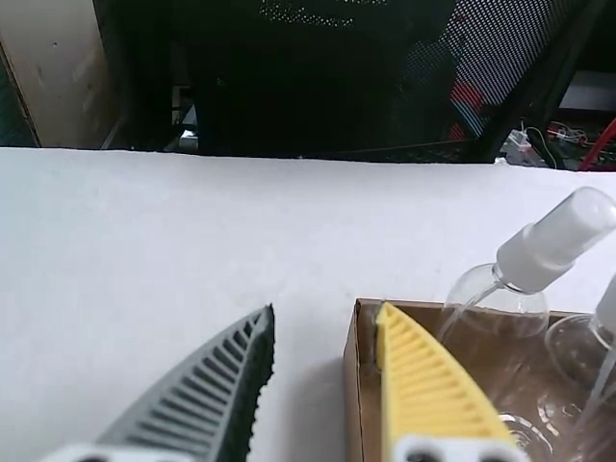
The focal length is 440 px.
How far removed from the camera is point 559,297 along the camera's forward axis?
0.298 m

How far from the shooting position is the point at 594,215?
5.65 inches

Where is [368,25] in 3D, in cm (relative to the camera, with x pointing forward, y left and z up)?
(48.5, -7.5, 22.2)

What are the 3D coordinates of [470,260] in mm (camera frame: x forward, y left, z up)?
(326, -126, -25)

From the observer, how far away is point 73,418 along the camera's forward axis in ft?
0.741

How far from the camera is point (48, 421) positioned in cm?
22.4

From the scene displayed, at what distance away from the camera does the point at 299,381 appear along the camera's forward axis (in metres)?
0.243

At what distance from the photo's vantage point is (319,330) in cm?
26.8

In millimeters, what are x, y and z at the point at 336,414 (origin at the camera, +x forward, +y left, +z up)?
(235, -19, -101)

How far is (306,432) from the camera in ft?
0.737

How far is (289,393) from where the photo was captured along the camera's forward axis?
0.782ft

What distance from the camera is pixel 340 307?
0.283 metres
